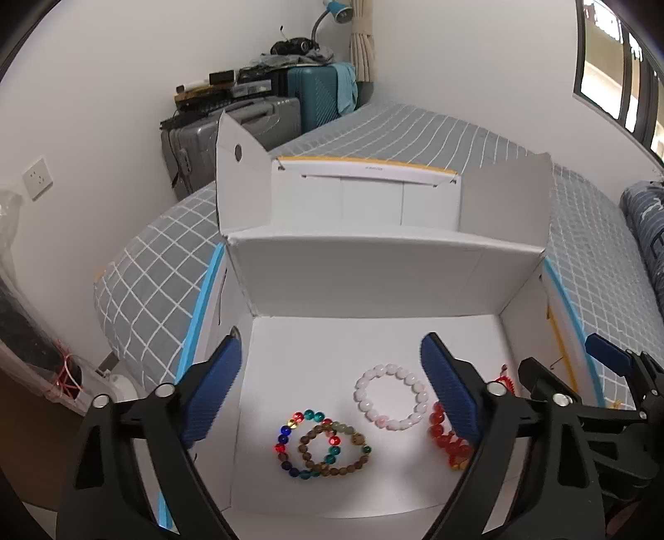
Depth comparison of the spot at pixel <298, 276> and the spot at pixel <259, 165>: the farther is the spot at pixel <259, 165>.
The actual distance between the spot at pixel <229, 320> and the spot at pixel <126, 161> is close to 742 mm.
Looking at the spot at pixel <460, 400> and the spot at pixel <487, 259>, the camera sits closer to the spot at pixel <460, 400>.
